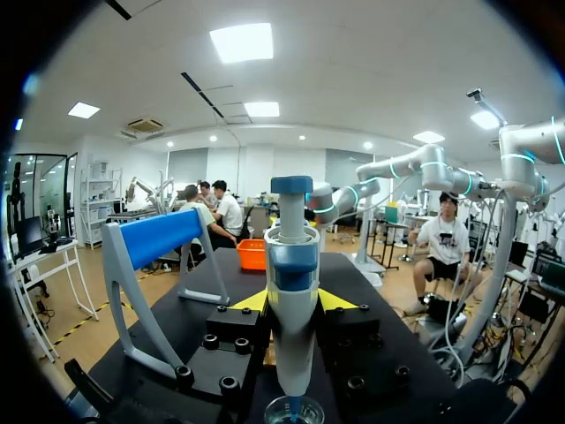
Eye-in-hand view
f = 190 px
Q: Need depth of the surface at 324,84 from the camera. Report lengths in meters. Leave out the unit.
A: 2.096
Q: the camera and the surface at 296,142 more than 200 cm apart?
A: Yes
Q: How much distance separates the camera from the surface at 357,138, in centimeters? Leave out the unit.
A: 413.8
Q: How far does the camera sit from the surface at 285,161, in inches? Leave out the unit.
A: 215.1
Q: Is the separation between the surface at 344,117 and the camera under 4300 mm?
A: Yes
